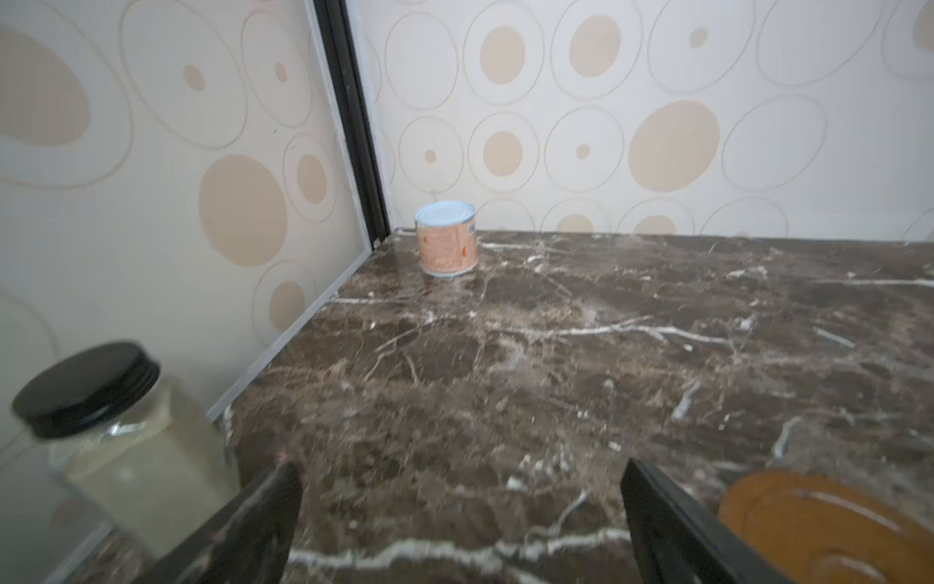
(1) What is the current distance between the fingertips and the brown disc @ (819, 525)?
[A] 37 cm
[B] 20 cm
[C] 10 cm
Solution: [B]
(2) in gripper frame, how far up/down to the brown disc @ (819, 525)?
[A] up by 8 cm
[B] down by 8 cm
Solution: [B]
